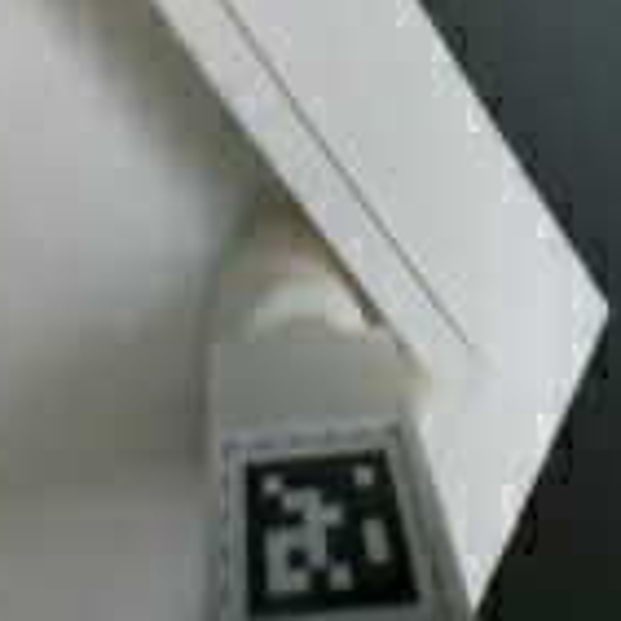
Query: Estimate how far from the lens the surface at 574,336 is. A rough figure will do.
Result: roughly 5 inches
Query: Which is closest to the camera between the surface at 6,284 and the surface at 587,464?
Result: the surface at 6,284
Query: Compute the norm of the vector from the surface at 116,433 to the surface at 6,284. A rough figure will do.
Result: roughly 1 inch
